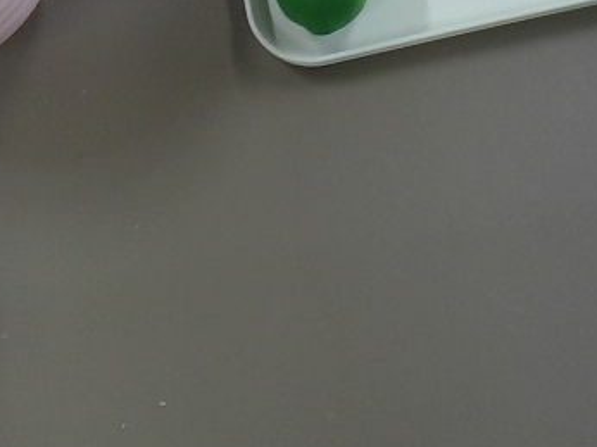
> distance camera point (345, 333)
approx. 39.5 centimeters
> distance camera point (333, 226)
approx. 40.7 centimeters
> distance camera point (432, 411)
approx. 38.3 centimeters
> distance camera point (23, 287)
approx. 41.4 centimeters
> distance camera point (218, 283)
approx. 40.6 centimeters
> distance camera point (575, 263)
approx. 39.3 centimeters
